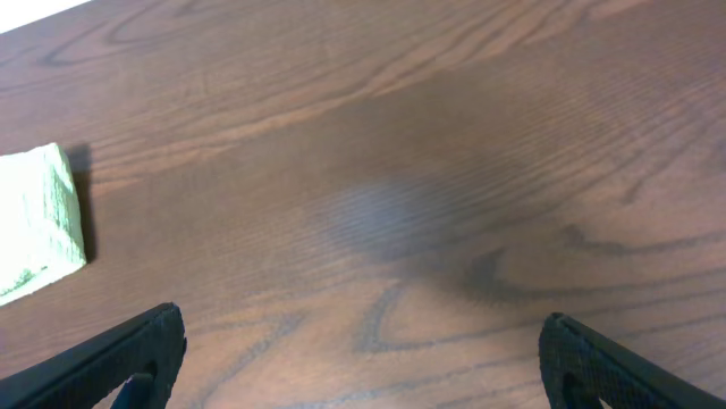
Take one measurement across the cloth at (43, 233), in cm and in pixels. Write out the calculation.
Actual span ≈ 13.6 cm
Endpoints: (43, 147), (43, 285)
Span in the image = 285 − 147 = 138 px
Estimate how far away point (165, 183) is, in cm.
36.2
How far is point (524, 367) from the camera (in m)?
0.245
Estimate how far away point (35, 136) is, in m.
0.424
